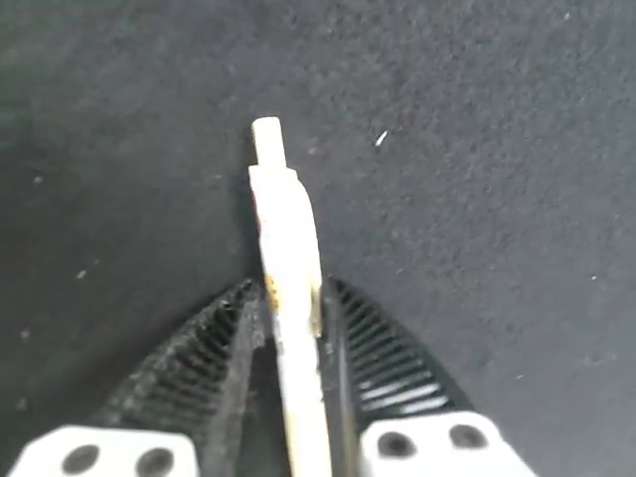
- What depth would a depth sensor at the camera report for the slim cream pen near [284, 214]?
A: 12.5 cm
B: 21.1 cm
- A
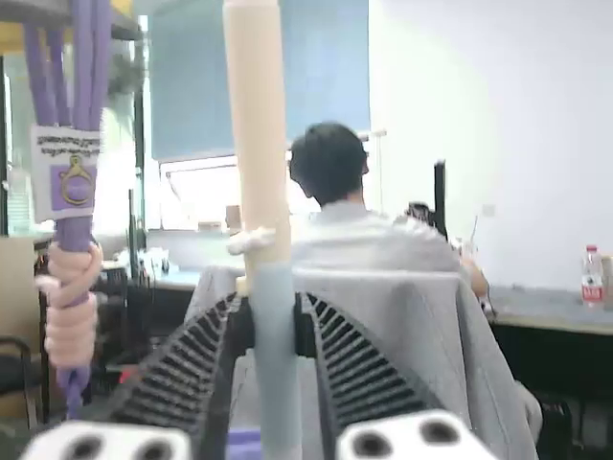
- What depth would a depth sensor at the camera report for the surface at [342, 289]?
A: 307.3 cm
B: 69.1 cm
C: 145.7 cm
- B
